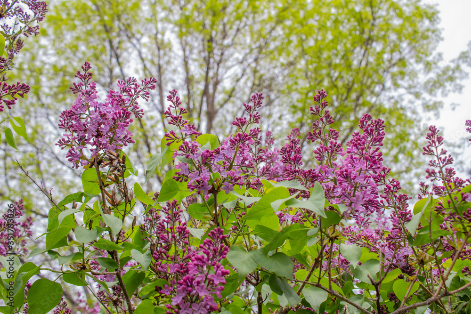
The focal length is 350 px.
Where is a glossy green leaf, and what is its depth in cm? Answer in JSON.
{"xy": [418, 215], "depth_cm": 45.9}
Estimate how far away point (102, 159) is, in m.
0.56
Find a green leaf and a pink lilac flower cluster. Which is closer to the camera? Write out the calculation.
Green leaf: pixel (306, 206), depth ≈ 39.2 cm
Pink lilac flower cluster: pixel (224, 157), depth ≈ 50.9 cm
Compare the depths: 39.2 < 50.9
Closer to the camera: green leaf
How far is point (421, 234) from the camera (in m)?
0.47
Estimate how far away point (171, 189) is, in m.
0.53
